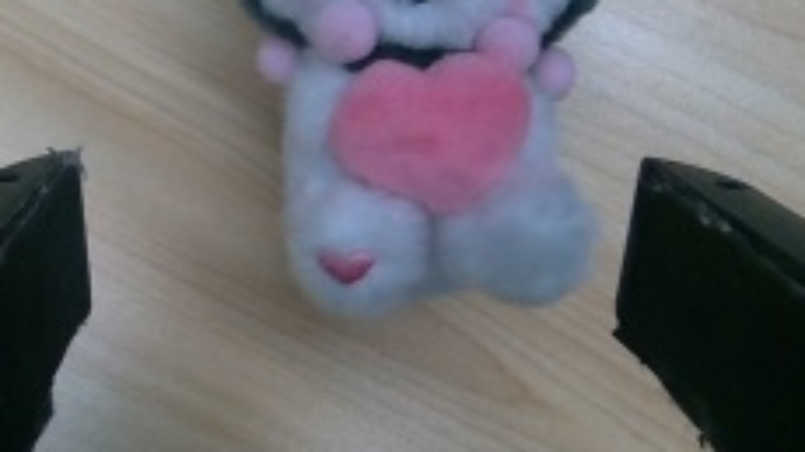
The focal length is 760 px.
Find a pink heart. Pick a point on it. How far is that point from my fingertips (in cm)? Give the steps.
Where the fingertips would meet: pixel (353, 219), depth ≈ 11.2 cm
Pink heart: pixel (432, 127), depth ≈ 11.4 cm
Forward = object depth - fingertip depth = 11.4 - 11.2 = 0.2 cm
Right of the fingertips ≈ 1.2 cm
Down from the fingertips ≈ -1.4 cm
Straight-line distance = √(forward² + right² + down²) = √(0.2² + 1.2² + (-1.4)²) = 1.9 cm
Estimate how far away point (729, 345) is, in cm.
7.6
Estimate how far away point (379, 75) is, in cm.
11.9
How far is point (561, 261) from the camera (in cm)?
10.7
